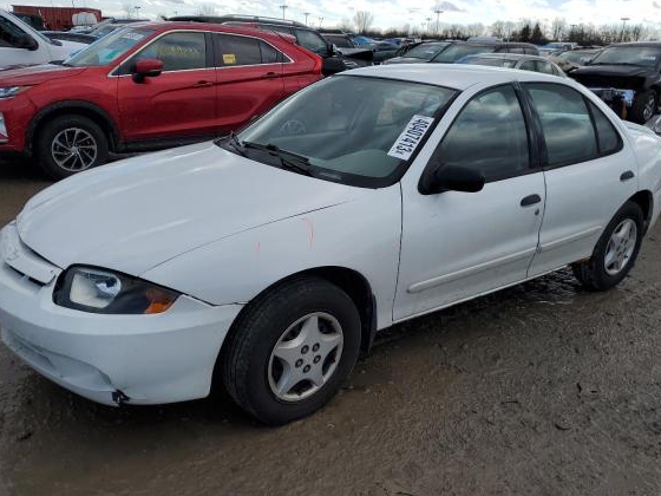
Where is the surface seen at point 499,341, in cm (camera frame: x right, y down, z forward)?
(101, 56, 367)

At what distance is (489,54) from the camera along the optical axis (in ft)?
38.0

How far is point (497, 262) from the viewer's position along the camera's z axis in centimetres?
341

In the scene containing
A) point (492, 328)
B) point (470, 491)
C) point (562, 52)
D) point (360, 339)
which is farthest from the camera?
point (562, 52)

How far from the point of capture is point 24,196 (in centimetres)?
595

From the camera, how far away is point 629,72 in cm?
1219

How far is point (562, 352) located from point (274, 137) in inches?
82.3

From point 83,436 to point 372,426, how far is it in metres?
1.27

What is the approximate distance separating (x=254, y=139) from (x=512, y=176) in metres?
1.48

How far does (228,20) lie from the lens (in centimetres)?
1169

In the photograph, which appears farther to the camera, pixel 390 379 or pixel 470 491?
pixel 390 379

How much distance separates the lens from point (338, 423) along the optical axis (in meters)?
2.81

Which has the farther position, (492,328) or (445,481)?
(492,328)

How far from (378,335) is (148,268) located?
67.9 inches

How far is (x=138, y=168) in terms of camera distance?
128 inches

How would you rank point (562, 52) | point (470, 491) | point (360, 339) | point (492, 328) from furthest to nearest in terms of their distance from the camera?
point (562, 52)
point (492, 328)
point (360, 339)
point (470, 491)

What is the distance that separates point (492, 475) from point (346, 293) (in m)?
0.99

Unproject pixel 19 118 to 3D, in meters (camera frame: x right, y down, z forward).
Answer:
(-3.09, -1.29, 6.01)

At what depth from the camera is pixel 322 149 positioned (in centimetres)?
324

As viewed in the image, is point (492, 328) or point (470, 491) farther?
point (492, 328)

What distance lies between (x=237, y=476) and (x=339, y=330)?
0.77m

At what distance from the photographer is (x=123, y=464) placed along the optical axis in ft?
8.07

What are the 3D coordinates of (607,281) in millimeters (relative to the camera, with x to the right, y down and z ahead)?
(1968, 239, 4389)
